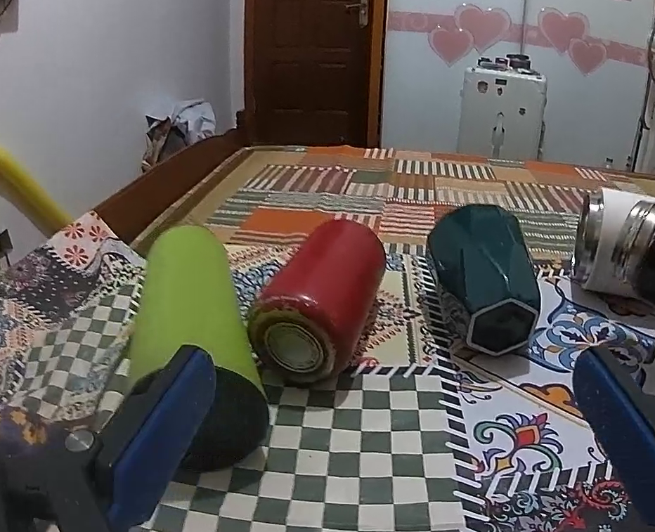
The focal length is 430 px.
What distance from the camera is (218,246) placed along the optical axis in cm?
29.7

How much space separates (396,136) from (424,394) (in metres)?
2.075

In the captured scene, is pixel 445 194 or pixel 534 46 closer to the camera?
pixel 445 194

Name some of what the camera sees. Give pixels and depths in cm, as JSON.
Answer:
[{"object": "bed", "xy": [465, 188], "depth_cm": 104.9}, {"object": "green cup", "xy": [191, 308], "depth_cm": 20.4}, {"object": "patchwork cloth", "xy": [325, 448], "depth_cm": 19.9}]

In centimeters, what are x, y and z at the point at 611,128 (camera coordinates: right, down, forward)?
(150.2, -72.2, 185.7)

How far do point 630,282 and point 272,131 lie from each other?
2854 mm

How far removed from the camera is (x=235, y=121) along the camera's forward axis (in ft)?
9.451

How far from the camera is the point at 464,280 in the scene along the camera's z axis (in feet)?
0.804

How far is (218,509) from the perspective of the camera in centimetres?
16.6

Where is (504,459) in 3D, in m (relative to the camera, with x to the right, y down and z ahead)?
(0.081, 0.096, 0.181)

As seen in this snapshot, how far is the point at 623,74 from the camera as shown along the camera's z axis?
1707mm

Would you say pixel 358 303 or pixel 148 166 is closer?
pixel 358 303

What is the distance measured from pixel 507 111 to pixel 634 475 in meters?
1.823

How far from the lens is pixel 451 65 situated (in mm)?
1909

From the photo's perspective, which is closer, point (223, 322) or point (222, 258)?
point (223, 322)

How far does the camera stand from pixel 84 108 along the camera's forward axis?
1.346 metres

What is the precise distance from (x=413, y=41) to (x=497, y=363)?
2.039m

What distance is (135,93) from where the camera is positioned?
166.3cm
